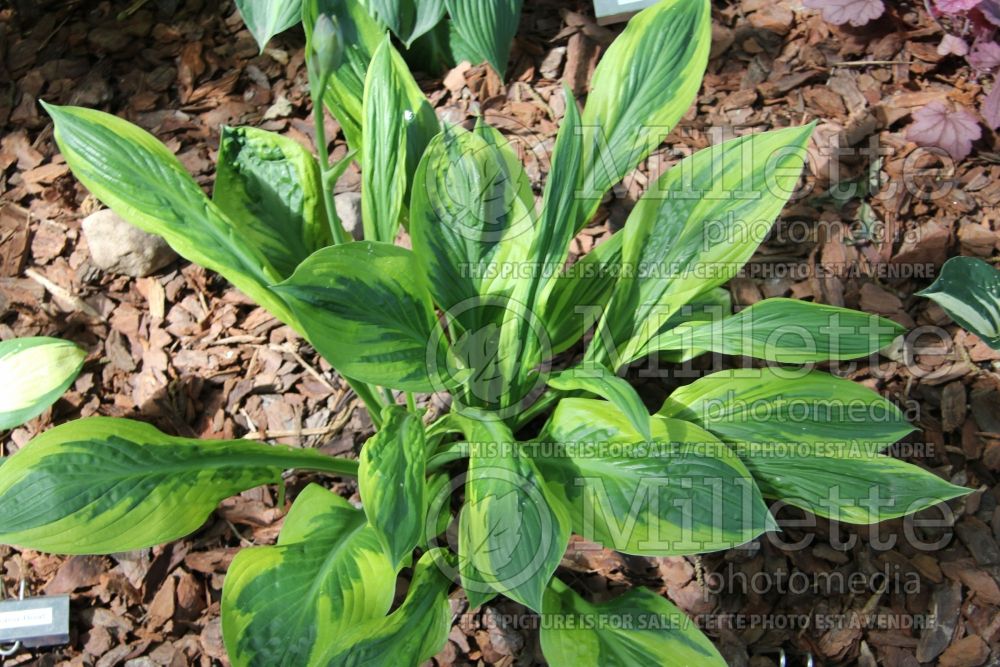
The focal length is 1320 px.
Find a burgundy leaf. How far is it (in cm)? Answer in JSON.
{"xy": [944, 129], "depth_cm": 101.4}
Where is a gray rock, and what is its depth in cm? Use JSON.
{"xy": [124, 246], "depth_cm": 101.2}
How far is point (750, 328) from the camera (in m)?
0.837
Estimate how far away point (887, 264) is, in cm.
99.6
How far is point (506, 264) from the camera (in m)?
0.874
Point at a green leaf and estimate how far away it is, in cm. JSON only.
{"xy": [785, 334], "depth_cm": 82.8}
